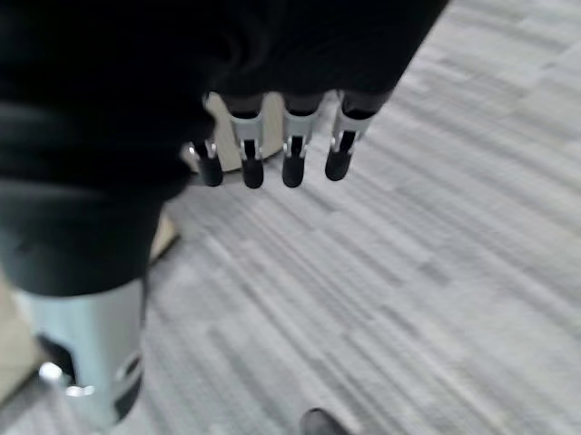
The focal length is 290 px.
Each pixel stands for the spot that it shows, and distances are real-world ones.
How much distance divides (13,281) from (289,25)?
0.084m

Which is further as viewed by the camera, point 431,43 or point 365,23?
point 431,43

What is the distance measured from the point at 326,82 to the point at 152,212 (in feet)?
0.206

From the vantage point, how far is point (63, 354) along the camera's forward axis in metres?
0.066

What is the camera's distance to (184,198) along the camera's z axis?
2.590 feet

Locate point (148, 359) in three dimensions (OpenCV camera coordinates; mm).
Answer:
(-270, 269, 605)

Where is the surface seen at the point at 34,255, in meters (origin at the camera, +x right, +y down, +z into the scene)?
(-0.050, 0.005, 0.060)

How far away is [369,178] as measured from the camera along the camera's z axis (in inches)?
27.77

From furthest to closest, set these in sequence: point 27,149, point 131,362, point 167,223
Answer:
point 167,223 → point 131,362 → point 27,149

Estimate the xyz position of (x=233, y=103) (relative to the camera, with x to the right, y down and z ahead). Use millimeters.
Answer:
(-17, -50, 112)

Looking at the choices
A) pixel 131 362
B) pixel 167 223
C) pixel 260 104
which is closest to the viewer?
pixel 131 362

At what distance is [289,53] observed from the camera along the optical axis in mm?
76

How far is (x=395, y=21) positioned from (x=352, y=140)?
72 millimetres

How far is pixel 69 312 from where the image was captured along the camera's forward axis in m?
0.064

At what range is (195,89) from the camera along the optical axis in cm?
6.4

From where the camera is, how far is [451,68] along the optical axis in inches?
32.48

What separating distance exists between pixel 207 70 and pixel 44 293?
6.0cm

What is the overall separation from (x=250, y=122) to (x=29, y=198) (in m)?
0.107

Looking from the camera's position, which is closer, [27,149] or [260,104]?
[27,149]

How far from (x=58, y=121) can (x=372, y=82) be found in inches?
3.22

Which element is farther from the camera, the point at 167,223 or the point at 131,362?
the point at 167,223

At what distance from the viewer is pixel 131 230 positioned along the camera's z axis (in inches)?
2.60

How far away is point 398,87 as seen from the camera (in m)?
0.829
